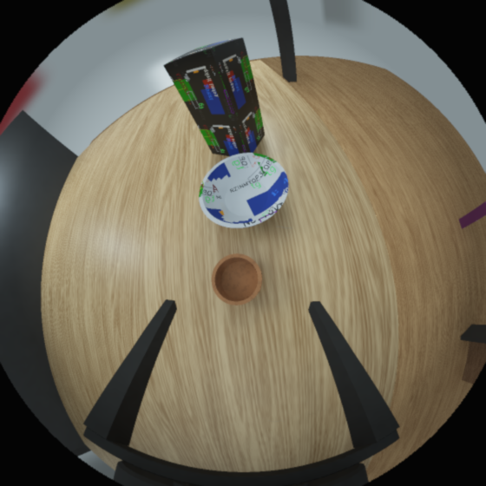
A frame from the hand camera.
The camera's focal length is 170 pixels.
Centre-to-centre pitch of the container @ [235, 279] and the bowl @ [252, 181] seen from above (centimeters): 10.0 cm
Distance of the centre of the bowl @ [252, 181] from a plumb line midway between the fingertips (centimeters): 12.4 cm
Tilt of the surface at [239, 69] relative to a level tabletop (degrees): 90 degrees
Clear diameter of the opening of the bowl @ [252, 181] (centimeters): 9.3 cm
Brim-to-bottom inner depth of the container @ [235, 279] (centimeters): 1.5 cm
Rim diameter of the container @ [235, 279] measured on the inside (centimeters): 4.3 cm
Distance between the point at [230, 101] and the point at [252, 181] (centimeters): 10.3 cm
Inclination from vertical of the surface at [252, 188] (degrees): 90 degrees
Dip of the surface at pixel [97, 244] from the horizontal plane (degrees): 0 degrees
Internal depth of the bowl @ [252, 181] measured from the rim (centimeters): 2.4 cm
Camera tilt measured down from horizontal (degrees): 69 degrees
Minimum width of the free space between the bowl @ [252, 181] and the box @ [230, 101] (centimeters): 1.2 cm
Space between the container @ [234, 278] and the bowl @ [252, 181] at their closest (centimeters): 2.5 cm
